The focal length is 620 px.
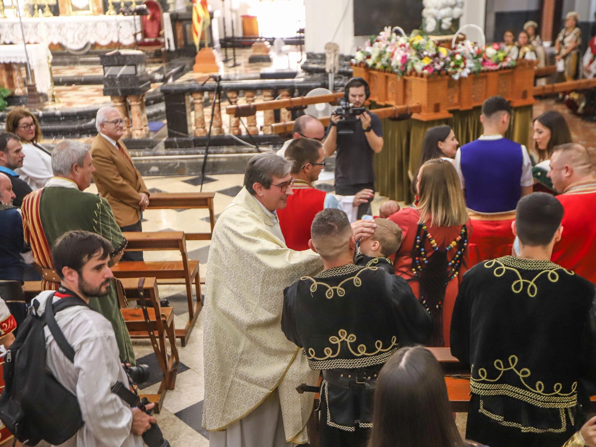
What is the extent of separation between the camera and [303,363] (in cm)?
273

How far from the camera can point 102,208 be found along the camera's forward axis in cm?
337

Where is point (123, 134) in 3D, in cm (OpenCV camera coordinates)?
(-248, -127, 884)

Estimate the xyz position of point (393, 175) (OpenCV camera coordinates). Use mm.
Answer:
(1043, -520, 6773)

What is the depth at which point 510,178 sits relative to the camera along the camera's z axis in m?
4.09

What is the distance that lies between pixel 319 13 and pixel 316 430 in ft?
27.9

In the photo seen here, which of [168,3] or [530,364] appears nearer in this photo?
[530,364]

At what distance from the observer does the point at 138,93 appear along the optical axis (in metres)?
8.52

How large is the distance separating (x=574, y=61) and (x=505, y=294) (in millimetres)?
11377

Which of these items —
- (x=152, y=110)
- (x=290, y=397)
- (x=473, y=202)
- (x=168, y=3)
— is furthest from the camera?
(x=168, y=3)

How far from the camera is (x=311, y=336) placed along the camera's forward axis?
2.30 metres

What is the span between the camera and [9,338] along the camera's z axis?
9.62 ft

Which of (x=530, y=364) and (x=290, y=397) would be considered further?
(x=290, y=397)

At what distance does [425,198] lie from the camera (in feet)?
10.0

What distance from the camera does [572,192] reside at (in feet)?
10.0

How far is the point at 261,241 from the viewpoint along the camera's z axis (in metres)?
2.61

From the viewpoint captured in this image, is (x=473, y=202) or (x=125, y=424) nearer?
(x=125, y=424)

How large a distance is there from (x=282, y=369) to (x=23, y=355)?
41.9 inches

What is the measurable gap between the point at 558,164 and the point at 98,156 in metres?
3.13

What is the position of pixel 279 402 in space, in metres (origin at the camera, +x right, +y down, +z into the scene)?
(-0.08, 0.82, 2.83)

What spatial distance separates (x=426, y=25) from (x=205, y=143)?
4.61m

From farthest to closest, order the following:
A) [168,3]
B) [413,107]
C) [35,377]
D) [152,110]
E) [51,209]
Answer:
[168,3]
[152,110]
[413,107]
[51,209]
[35,377]

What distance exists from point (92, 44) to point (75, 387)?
15.7 metres
